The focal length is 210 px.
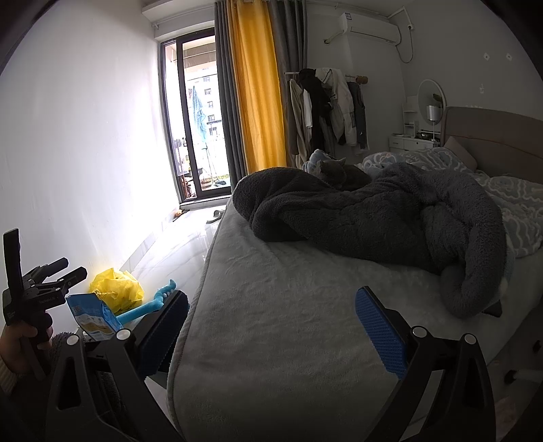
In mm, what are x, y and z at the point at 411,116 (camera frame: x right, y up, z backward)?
(1729, 1390, -1854)

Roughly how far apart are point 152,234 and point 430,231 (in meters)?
1.947

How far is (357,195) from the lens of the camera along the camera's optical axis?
1.709 feet

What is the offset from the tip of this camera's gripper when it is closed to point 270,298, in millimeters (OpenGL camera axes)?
(-2, -82, -219)

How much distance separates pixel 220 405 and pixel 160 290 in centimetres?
101.0

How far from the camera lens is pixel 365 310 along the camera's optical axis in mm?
99

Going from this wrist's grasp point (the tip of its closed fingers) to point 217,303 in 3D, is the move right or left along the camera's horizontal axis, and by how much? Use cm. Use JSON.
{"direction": "left", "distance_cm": 9.7}

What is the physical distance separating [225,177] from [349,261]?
232.4 centimetres

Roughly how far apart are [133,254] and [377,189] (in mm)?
1612

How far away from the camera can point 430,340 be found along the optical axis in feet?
0.188

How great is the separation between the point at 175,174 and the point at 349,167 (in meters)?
2.192

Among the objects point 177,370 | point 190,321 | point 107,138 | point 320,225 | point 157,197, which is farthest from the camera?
point 157,197

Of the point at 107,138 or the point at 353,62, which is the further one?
the point at 353,62

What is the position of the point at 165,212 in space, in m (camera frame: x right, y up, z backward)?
(-1.128, 0.181, -2.027)

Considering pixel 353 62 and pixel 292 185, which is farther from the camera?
pixel 353 62

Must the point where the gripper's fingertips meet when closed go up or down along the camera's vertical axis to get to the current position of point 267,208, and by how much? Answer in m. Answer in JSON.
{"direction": "up", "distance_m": 0.086}

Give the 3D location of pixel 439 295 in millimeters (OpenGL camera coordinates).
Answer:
(312, -123, -280)

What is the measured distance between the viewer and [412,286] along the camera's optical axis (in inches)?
12.63

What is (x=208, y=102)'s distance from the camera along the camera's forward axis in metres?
2.089

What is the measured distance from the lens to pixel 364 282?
0.358m

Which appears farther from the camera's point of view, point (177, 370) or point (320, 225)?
point (320, 225)

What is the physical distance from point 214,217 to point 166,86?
5.888ft

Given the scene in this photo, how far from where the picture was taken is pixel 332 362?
0.219m

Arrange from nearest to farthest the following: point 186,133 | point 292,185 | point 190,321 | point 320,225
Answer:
point 190,321 < point 320,225 < point 292,185 < point 186,133

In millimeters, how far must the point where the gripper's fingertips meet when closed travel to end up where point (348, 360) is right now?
187

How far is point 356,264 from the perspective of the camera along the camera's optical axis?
16.78 inches

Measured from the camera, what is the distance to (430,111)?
1391 millimetres
